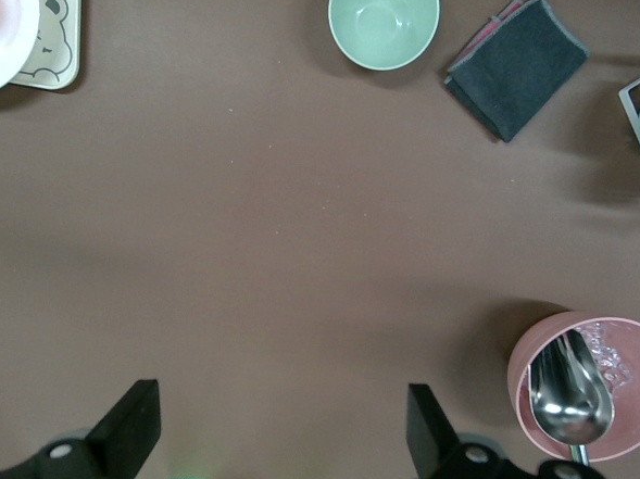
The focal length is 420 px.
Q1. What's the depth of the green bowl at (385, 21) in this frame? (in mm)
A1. 504 mm from the camera.

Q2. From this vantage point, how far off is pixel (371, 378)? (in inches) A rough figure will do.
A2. Roughly 24 in from the viewpoint.

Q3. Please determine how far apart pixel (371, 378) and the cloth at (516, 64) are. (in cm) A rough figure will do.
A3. 46 cm

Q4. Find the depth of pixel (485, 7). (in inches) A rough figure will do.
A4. That's 20 in.

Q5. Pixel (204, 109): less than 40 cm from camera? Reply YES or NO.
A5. NO.

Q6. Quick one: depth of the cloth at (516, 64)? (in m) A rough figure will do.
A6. Looks like 0.51 m.

